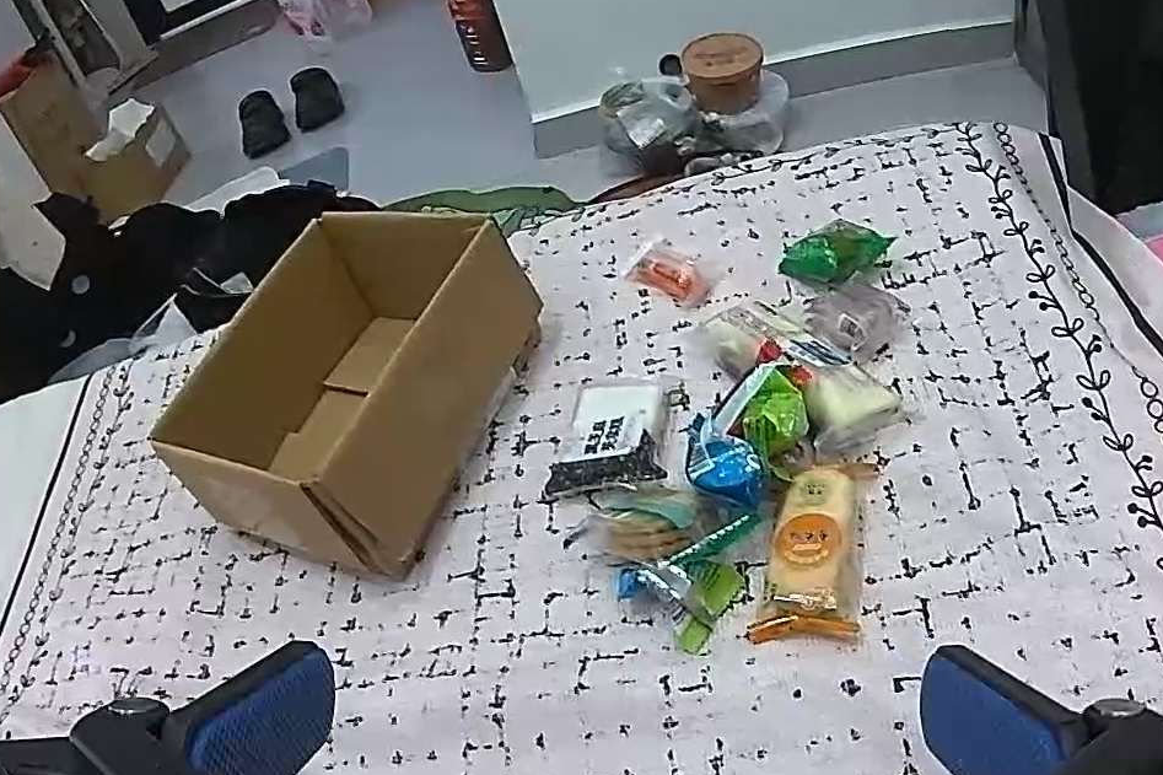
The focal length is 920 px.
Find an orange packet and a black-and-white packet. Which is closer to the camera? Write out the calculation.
Orange packet: pixel (811, 552), depth ~ 41.3 cm
Black-and-white packet: pixel (614, 435), depth ~ 48.7 cm
Comparison: 41.3 < 48.7
Closer: orange packet
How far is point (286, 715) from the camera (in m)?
0.113
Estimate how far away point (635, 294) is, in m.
0.593
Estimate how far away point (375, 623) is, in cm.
48.5
